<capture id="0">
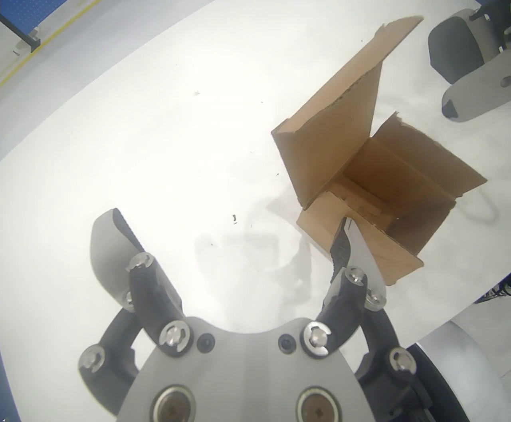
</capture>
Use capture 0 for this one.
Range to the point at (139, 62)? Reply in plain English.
From the lens, the point at (139, 62) is about 33.5 cm away.
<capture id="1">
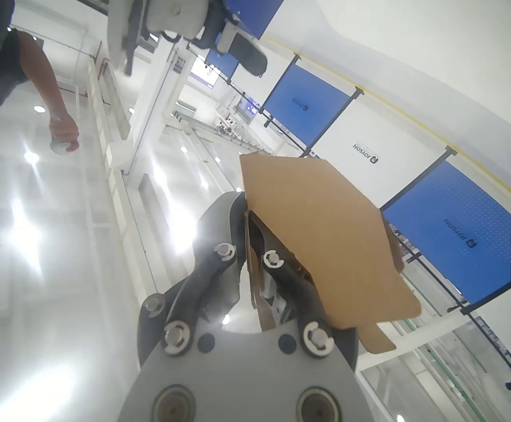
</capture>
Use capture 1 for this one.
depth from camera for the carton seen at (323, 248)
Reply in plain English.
By my estimate, the carton seen at (323, 248) is 9.4 cm from the camera.
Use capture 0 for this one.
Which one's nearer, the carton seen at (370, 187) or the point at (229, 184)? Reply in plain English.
Between the carton seen at (370, 187) and the point at (229, 184), the one closer to the camera is the carton seen at (370, 187).
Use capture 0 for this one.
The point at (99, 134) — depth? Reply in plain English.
The distance between the camera and the point at (99, 134) comes out to 32.0 cm.
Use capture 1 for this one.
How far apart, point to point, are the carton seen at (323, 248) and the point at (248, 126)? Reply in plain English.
The direct distance between the carton seen at (323, 248) and the point at (248, 126) works out to 715.5 cm.
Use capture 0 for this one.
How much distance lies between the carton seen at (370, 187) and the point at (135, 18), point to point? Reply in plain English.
A straight line from the carton seen at (370, 187) to the point at (135, 18) would be 239.7 cm long.
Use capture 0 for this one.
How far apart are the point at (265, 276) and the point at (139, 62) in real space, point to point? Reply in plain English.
Measured point to point, the point at (265, 276) and the point at (139, 62) are 43.0 cm apart.
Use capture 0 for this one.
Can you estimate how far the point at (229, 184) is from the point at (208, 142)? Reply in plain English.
The segment joining the point at (208, 142) and the point at (229, 184) has a length of 7.4 cm.
